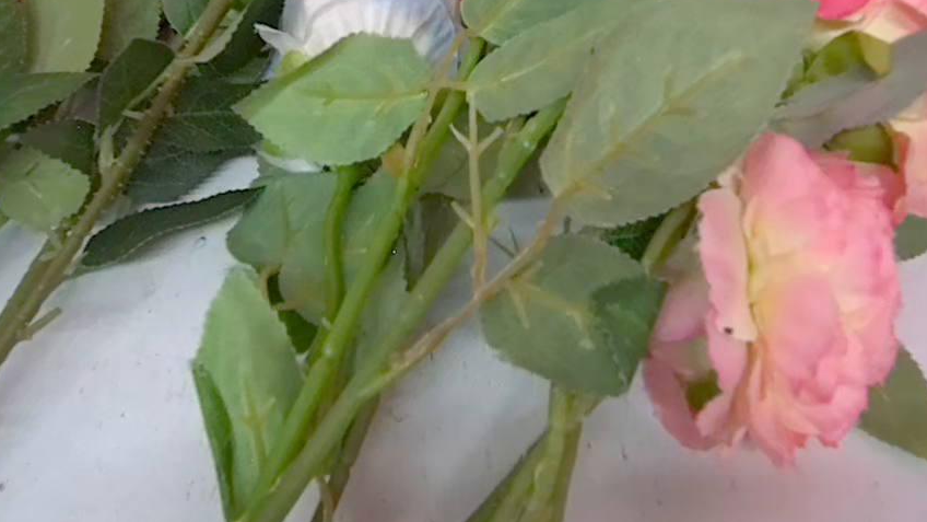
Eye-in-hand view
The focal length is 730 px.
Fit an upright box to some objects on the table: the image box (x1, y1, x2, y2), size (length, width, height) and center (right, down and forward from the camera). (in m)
pink artificial flower: [643, 134, 901, 466]; [0.046, 0.043, 0.067]; [0.068, 0.016, 0.170] m

